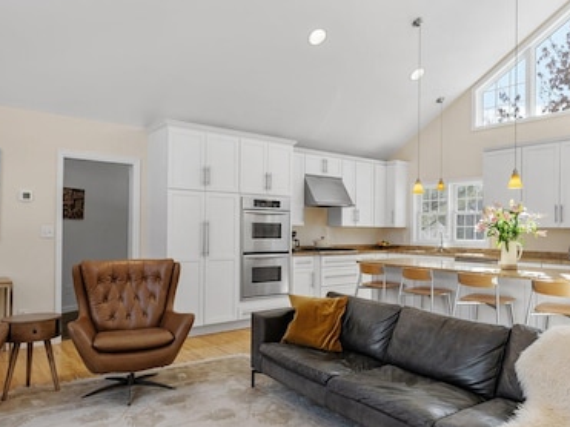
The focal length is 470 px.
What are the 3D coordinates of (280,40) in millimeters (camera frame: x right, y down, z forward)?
(-41, -1806, 4975)

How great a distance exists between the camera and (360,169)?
749 centimetres

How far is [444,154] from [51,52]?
5.48 metres

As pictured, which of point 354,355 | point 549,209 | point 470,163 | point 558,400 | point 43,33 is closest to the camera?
point 558,400

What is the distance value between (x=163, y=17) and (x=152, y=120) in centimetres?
147

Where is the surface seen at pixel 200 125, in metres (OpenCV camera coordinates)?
(-0.99, -1.04, 5.60)

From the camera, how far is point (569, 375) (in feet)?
6.85

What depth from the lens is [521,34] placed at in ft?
20.1

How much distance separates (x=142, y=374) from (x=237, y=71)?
3.25 metres

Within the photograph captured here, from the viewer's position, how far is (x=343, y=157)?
7.24 m

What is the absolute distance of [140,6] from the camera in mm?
4141

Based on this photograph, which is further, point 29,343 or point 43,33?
point 43,33

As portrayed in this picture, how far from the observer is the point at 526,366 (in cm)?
225

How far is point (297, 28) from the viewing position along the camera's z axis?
488cm

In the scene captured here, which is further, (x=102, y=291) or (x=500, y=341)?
(x=102, y=291)

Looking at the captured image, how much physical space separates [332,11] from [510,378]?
12.6ft

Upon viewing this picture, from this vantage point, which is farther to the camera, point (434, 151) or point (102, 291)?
point (434, 151)

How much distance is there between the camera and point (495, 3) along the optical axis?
547cm

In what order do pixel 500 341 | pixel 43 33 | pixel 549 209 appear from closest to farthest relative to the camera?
pixel 500 341 → pixel 43 33 → pixel 549 209

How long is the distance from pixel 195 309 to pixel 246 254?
0.93 meters

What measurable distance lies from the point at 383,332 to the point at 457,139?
4766 millimetres

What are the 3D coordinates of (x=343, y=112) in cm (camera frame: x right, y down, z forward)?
(82, -139, 655)

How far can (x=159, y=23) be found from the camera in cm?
437
